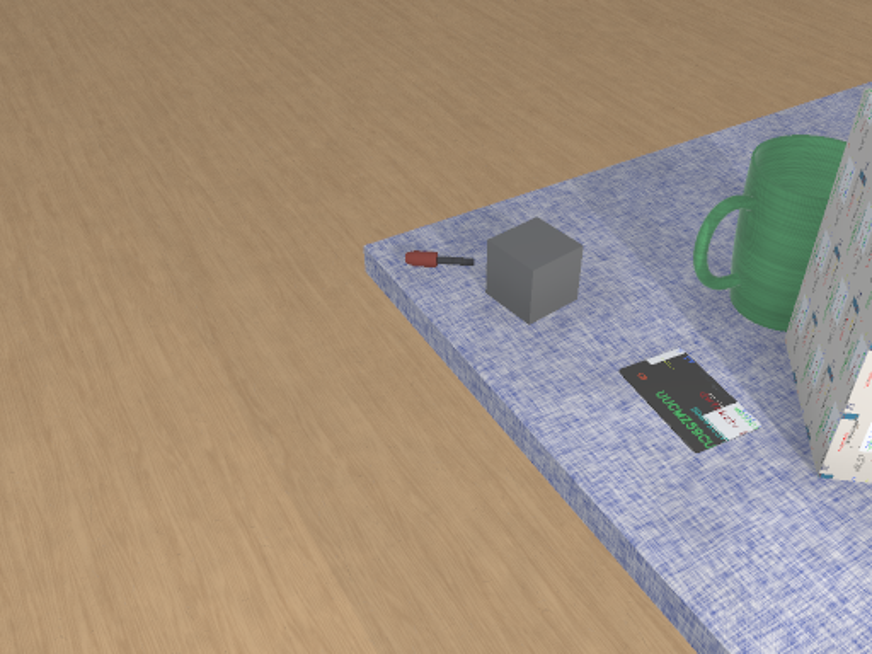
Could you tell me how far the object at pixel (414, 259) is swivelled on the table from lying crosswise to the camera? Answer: 7°.
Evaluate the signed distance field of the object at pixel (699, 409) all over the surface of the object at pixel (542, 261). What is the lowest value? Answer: 0.075 metres.
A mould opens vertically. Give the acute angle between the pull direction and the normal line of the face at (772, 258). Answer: 87°.
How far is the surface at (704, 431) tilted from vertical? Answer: 90°.
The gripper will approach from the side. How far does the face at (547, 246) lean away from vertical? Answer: 90°.
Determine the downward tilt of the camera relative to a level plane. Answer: 40°.
